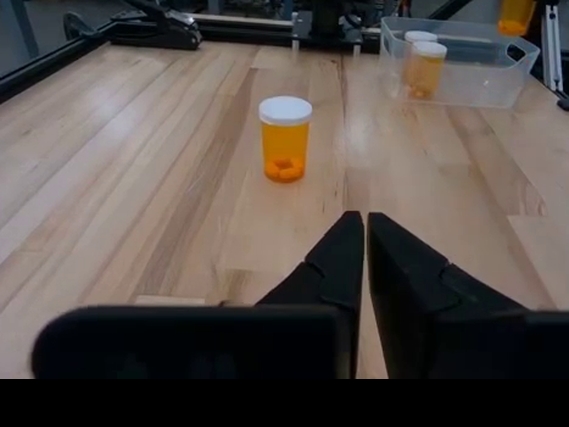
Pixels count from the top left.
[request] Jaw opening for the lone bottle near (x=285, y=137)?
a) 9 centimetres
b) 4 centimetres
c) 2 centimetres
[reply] b
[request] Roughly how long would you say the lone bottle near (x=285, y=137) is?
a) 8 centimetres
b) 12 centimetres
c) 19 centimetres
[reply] a
